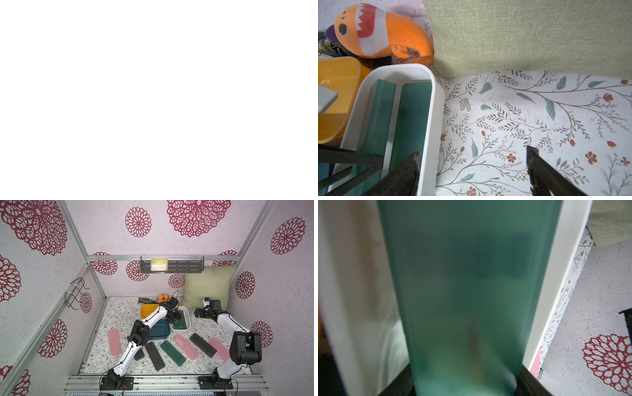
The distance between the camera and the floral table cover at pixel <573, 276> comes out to 27 centimetres.
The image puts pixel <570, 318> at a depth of 42 centimetres.
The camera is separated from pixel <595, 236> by 25 centimetres.
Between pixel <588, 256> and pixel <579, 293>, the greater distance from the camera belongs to pixel <579, 293>.
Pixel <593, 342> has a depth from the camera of 39 centimetres.
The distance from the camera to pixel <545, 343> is 40 centimetres.
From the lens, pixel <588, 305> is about 38 centimetres away.
